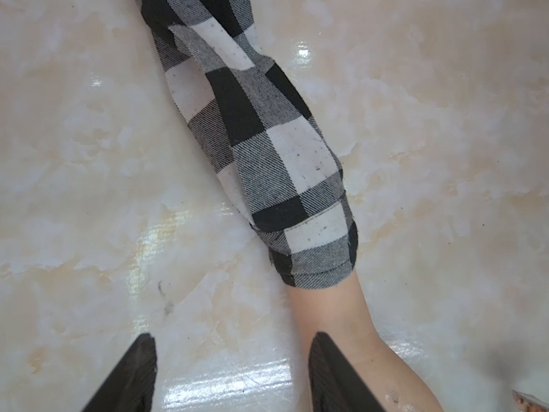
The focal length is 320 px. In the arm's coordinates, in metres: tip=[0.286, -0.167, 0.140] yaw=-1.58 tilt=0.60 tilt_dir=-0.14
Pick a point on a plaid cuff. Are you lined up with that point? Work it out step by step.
Plaid cuff: pixel (242, 107)
Going straight down, the gripper lands at: (220, 271)
Error right in the image ≈ 0.008 m
Error up in the image ≈ 0.089 m
Image right, in the arm's axes = (cos(yaw), sin(yaw)) = (cos(-1.58), sin(-1.58)) = (-0.009, -1.000)
Image up, in the arm's axes = (-sin(yaw), cos(yaw)) = (1.000, -0.009)
Move = error right · image right + error up · image up = 0.008 · (-0.009, -1.000) + 0.089 · (1.000, -0.009) = (0.089, -0.009) m
Target = tip + move = (0.286, -0.167) + (0.089, -0.009) = (0.375, -0.176) m
Length of the move = √(0.089² + (-0.009)²) = 0.089 m
Lined up (within 0.02 m)? 0.089 ≥ 0.02, so no
